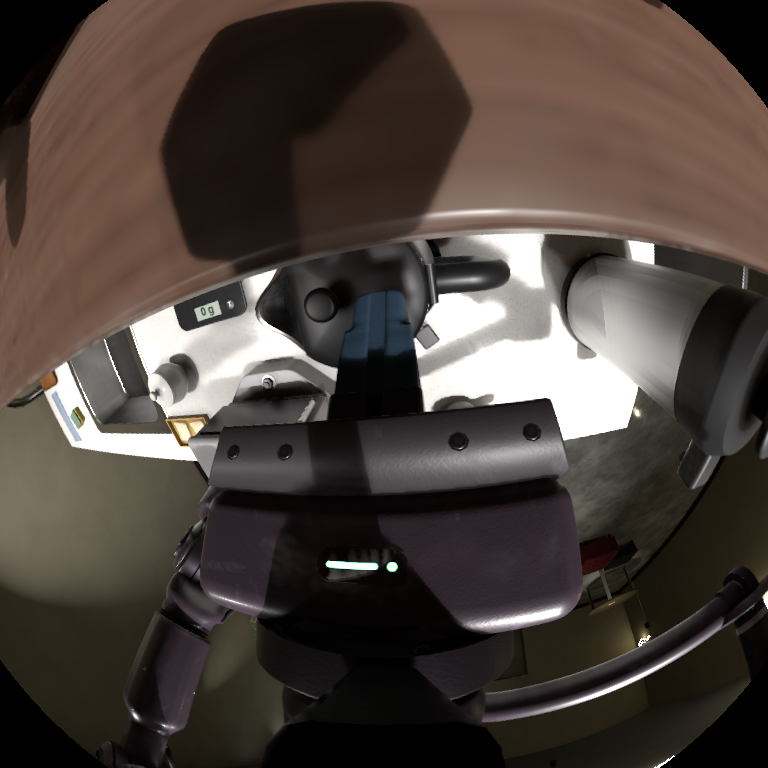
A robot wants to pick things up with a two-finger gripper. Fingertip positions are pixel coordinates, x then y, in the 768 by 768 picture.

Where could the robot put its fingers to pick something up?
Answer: [[152, 370], [175, 407]]

